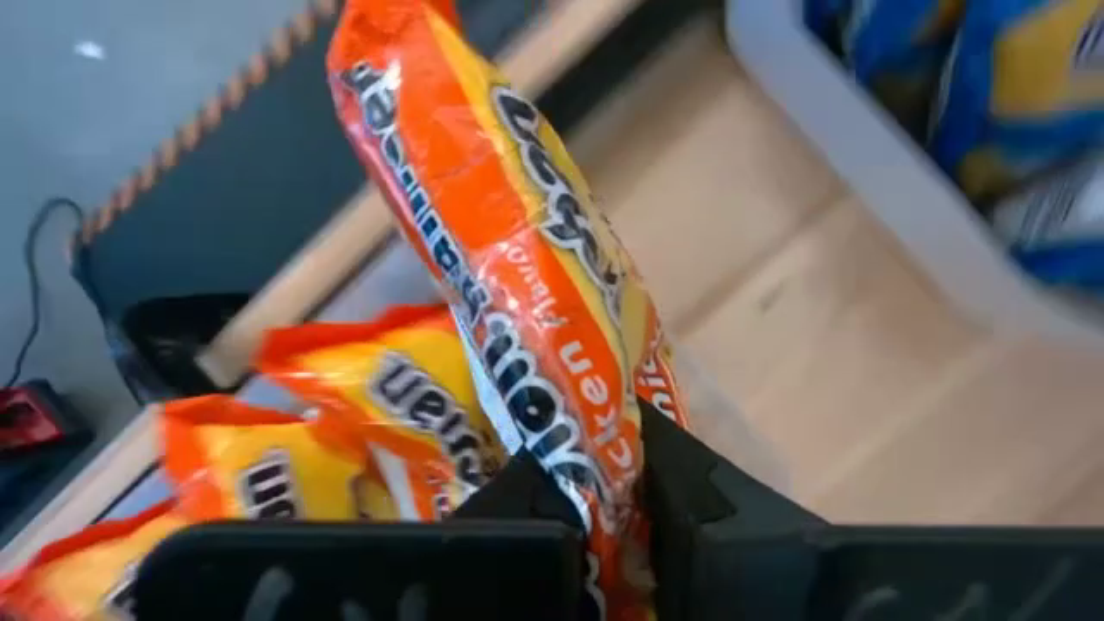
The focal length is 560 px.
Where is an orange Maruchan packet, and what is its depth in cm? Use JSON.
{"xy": [259, 464], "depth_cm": 14.7}
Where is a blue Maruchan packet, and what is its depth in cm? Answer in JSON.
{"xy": [899, 33], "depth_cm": 15.4}
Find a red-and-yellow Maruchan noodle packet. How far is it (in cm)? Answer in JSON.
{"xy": [71, 587], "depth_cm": 15.1}
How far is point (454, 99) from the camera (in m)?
0.090
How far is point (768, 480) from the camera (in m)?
0.235
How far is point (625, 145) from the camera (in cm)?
23.2
